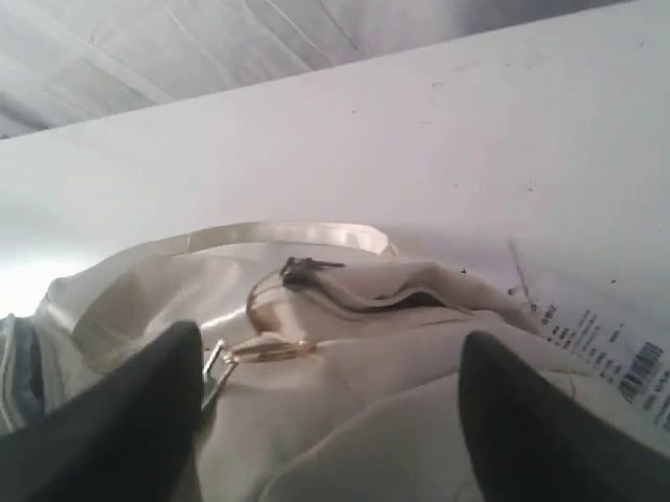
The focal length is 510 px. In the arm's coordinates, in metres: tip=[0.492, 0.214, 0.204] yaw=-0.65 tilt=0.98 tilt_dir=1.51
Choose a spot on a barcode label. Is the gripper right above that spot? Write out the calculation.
Barcode label: pixel (635, 379)
Spot straight below the gripper: (571, 414)
Error right in the image ≈ 0.032 m
Error up in the image ≈ 0.016 m
Image right, in the arm's axes = (cos(yaw), sin(yaw)) = (cos(-0.65), sin(-0.65)) = (0.796, -0.605)
Image up, in the arm's axes = (-sin(yaw), cos(yaw)) = (0.605, 0.796)
Move = error right * image right + error up * image up = 0.032 * (0.796, -0.605) + 0.016 * (0.605, 0.796) = (0.035, -0.007) m
Goal = tip + move = (0.492, 0.214) + (0.035, -0.007) = (0.527, 0.207) m
Length of the move = sqrt(0.035^2 + (-0.007)^2) = 0.036 m
Lined up (within 0.02 m)? 0.036 >= 0.02, so no
